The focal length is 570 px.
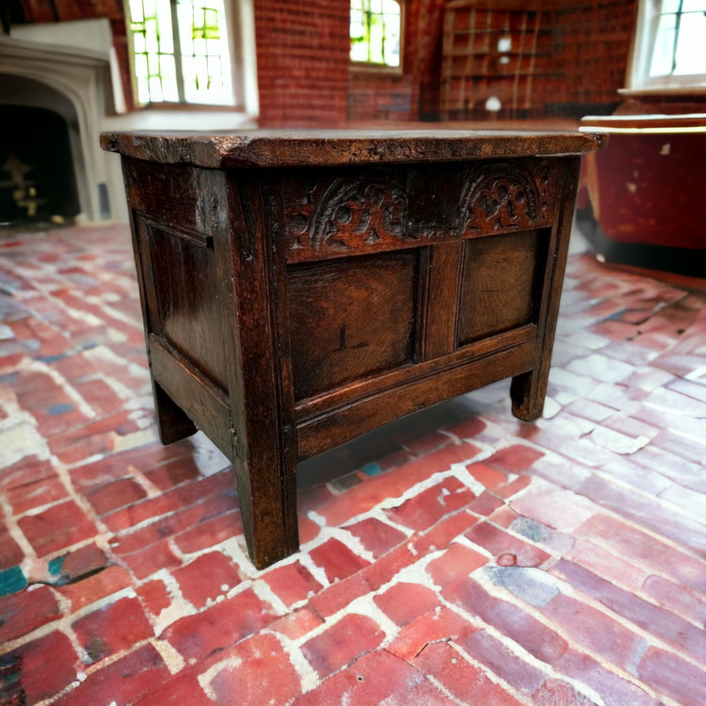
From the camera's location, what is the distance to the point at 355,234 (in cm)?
130

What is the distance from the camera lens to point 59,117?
5863 millimetres

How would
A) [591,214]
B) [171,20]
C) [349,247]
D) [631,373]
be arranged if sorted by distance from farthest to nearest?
[171,20] > [591,214] > [631,373] > [349,247]

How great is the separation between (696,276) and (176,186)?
12.5 feet

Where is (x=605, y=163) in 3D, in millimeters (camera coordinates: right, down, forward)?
(1898, -1423, 4305)

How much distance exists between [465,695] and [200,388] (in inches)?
35.3

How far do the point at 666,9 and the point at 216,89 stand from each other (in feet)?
13.4

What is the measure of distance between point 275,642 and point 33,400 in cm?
161

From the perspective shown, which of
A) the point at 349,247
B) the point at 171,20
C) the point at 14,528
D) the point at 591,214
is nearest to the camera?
the point at 349,247

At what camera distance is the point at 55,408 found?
2225 mm

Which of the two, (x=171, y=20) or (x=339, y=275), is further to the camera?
(x=171, y=20)

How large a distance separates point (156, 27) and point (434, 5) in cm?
296

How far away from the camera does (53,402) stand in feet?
7.45

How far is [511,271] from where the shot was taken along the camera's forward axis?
1775 mm

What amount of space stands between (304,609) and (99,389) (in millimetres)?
1527

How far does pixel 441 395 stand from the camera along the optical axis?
1692 millimetres

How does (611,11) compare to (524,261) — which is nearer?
(524,261)

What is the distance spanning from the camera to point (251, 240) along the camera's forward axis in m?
1.12

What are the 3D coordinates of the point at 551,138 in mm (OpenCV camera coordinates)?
(526, -568, 1514)

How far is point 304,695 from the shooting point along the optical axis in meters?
1.08

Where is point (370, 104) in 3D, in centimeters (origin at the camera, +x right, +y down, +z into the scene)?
(19, -275, 634)

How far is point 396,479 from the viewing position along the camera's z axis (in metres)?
1.75
